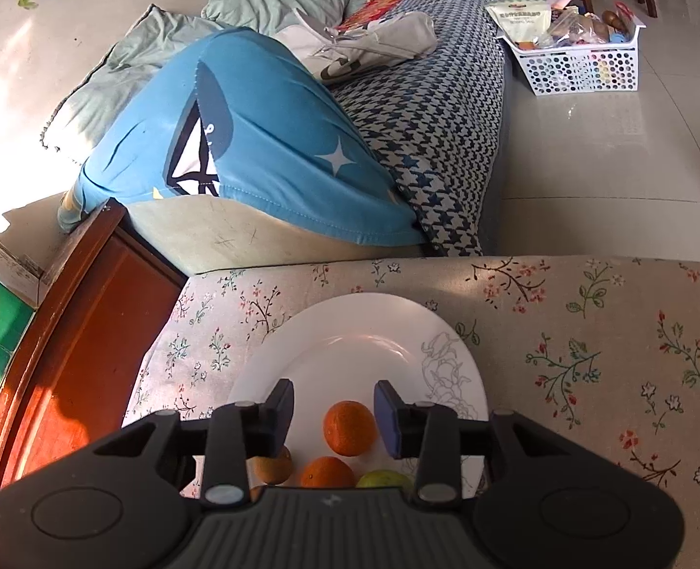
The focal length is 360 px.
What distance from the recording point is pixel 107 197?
0.370 m

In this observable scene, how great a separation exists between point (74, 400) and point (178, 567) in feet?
1.417

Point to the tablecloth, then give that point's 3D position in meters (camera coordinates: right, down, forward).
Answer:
[603, 346], at (0.145, 0.033, 0.168)

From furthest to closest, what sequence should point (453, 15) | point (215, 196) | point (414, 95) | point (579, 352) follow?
point (453, 15)
point (414, 95)
point (215, 196)
point (579, 352)

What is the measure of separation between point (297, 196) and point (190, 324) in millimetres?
232

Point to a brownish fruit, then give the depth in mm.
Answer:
(273, 467), 208 mm

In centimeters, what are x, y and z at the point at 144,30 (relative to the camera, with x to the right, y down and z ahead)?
(-47.7, -62.0, 60.1)

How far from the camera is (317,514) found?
50mm

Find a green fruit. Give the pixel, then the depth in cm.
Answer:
[384, 479], 16.6 cm

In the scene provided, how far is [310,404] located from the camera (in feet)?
0.809

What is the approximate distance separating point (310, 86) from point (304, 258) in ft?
0.520

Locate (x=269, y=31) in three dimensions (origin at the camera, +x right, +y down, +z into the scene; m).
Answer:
(-0.201, -0.677, 0.775)

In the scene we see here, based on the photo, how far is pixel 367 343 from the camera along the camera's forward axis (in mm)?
249

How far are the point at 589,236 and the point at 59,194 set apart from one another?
1.082 m

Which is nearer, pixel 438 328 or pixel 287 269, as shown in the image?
pixel 438 328

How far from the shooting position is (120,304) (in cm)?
38.9

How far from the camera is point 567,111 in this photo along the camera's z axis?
0.784m

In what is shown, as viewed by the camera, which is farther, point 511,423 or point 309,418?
point 309,418

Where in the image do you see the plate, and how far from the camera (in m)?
[359, 336], 0.254 m

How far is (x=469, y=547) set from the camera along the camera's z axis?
4.2 centimetres

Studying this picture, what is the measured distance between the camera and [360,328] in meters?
0.255
